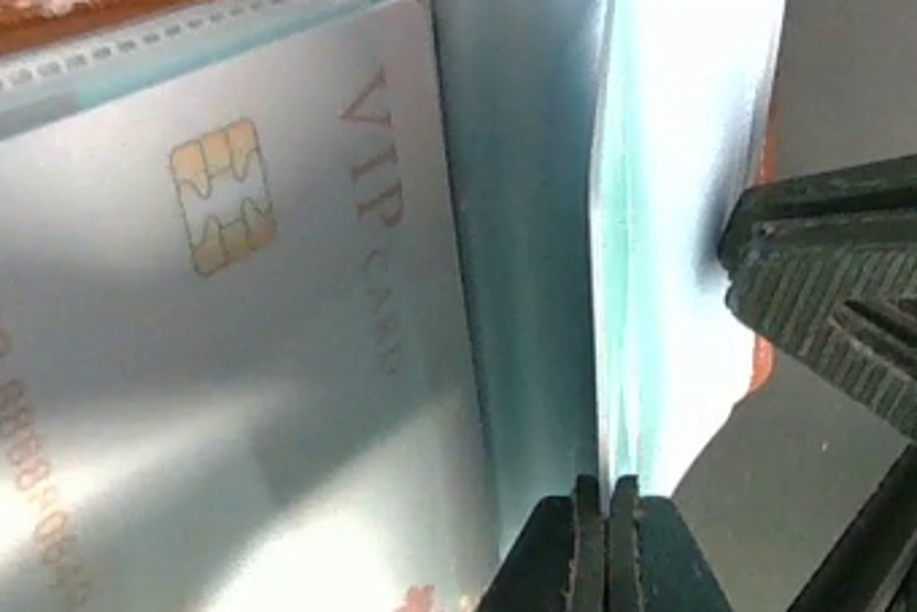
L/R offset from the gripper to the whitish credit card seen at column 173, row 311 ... left 3.6 centimetres
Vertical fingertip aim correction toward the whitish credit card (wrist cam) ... up
